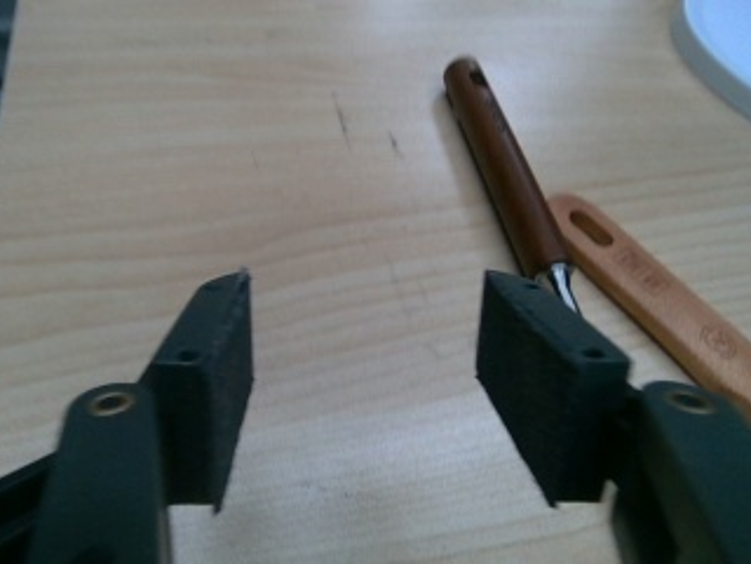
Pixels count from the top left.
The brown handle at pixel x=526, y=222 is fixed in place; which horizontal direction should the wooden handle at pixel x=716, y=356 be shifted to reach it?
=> left
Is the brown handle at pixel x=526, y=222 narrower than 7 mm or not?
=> nope
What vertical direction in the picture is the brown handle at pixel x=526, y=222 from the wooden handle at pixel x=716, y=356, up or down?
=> up
